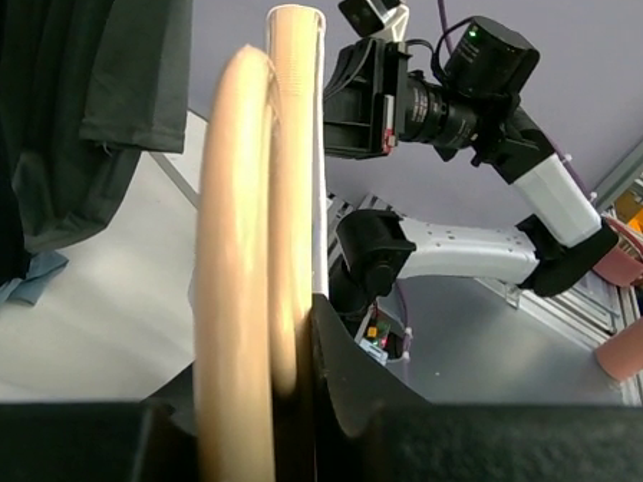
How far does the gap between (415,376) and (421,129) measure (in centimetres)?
33.7

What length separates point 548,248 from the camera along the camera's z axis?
69.9cm

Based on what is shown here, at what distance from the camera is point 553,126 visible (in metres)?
0.845

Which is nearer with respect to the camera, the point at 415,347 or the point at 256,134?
the point at 256,134

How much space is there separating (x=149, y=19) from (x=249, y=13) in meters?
0.512

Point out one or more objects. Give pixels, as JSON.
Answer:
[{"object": "hanger", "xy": [246, 319]}]

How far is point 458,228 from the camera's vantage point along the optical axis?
0.708 m

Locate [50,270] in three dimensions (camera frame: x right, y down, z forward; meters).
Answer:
(-0.277, 0.030, 0.559)

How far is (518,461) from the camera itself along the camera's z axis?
33mm

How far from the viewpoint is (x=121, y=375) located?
52.8 cm

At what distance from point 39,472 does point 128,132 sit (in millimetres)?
469

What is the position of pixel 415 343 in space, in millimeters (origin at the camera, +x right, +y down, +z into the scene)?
(125, 137, 757)

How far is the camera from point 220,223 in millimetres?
74

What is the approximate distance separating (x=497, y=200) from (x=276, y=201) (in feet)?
2.799

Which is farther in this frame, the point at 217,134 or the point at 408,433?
the point at 217,134

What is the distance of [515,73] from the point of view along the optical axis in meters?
0.508

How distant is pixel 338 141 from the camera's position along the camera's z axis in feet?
1.567
